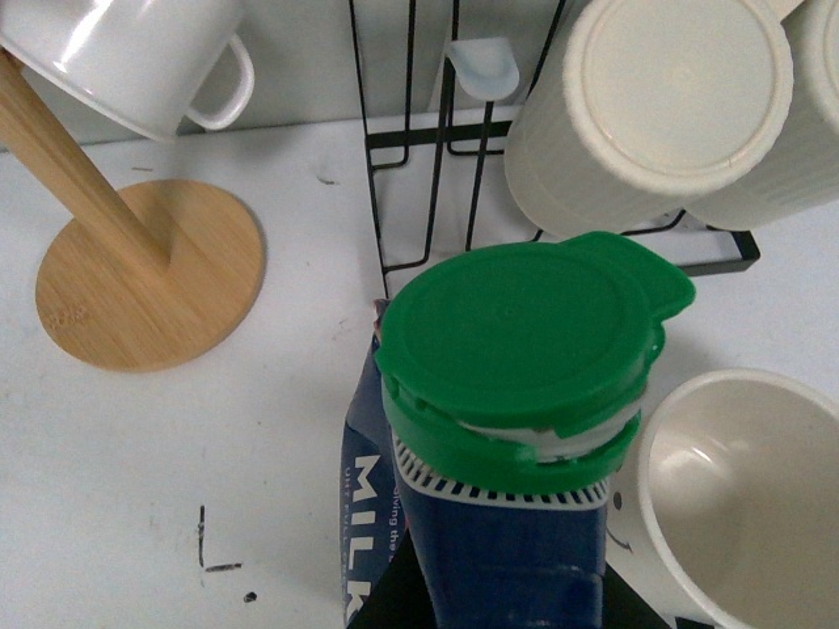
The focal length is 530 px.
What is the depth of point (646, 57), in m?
0.162
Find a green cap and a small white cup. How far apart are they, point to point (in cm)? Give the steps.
Green cap: pixel (528, 334), depth ≈ 6.1 cm
Small white cup: pixel (660, 98), depth ≈ 16.2 cm
Gap in the image plane ≈ 9.5 cm
Depth gap = 16.2 - 6.1 = 10.1 cm
Distance = √(gap in the image plane² + depth gap²) = √(9.5² + 10.1²) = 13.9 cm
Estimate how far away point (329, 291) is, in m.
0.307
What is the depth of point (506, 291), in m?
0.065
